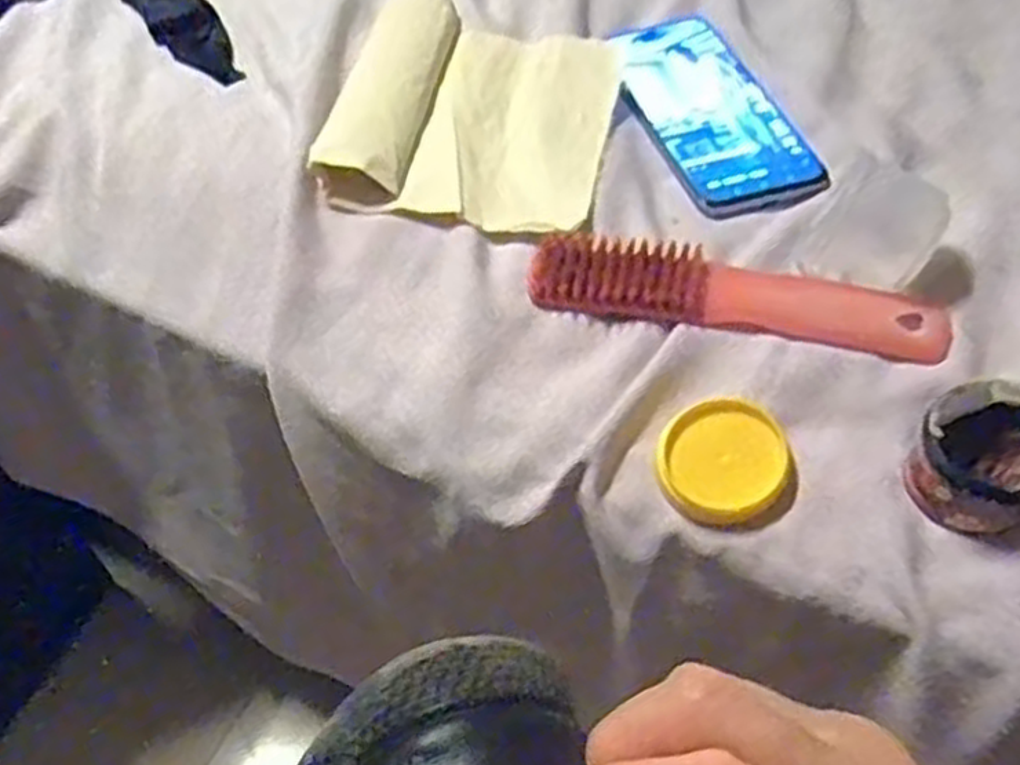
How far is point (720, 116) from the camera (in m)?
0.53
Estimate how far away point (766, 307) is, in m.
0.45
